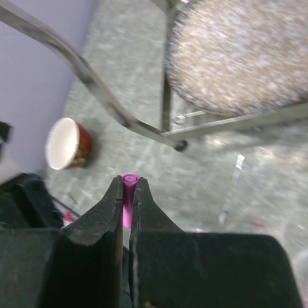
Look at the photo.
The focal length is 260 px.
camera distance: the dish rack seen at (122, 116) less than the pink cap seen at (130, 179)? no
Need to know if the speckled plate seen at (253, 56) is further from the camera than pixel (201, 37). no
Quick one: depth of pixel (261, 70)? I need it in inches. 13.0 inches
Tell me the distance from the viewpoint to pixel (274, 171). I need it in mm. 344 millimeters
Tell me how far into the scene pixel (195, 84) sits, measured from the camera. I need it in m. 0.382 meters
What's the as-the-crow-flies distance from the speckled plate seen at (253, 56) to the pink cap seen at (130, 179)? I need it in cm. 28.5 centimeters
